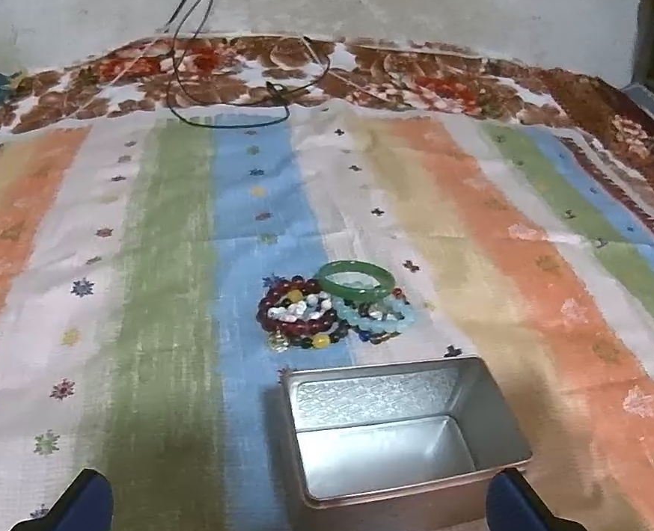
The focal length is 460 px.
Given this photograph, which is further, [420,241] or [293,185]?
[293,185]

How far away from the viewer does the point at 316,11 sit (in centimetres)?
96.6

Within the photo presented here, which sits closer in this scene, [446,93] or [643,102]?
[446,93]

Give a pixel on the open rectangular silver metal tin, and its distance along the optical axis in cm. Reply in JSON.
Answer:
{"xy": [401, 443], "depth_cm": 30.4}

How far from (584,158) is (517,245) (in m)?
0.501

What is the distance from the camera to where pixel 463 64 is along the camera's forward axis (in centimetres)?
103.7

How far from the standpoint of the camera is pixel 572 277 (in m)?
0.506

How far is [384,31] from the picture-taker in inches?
40.12

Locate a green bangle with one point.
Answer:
[363,294]

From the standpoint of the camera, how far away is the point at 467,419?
0.307 m

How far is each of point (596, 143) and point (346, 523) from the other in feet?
3.492

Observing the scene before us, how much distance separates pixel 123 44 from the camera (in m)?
0.912

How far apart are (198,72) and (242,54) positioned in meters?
0.113

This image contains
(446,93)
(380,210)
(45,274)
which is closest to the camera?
(45,274)

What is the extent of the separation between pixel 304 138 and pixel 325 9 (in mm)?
486

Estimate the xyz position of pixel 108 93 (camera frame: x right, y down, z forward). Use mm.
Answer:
(-423, -362, 807)

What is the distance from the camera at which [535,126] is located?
0.920m

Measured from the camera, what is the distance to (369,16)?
38.97 inches

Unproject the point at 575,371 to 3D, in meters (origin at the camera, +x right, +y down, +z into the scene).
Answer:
(0.238, 0.091, 0.385)
